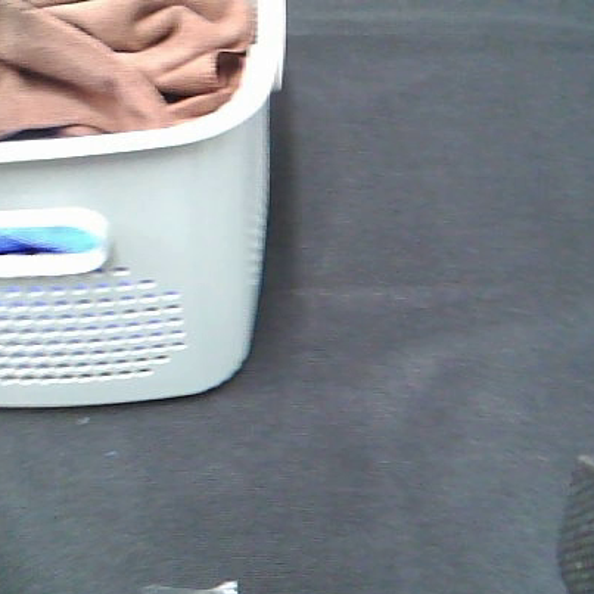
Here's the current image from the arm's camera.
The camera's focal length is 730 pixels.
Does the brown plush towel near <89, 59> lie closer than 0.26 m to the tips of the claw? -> no
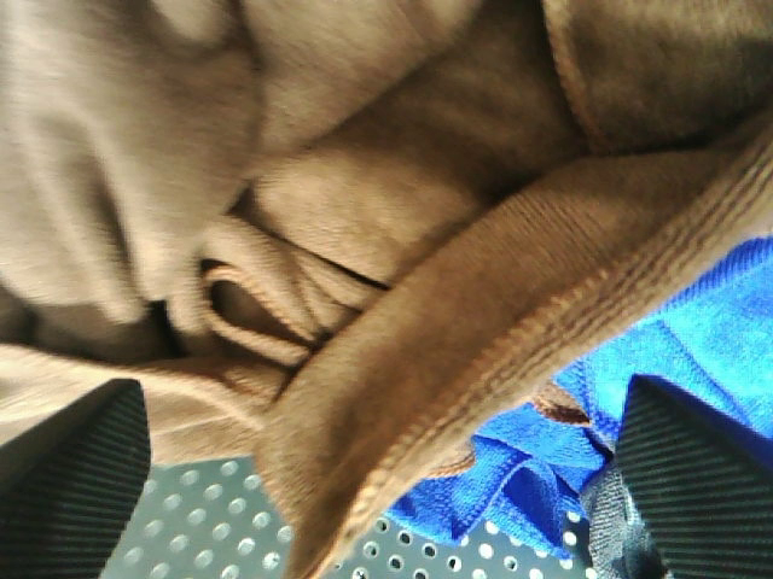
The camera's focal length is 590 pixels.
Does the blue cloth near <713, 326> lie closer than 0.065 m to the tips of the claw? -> no
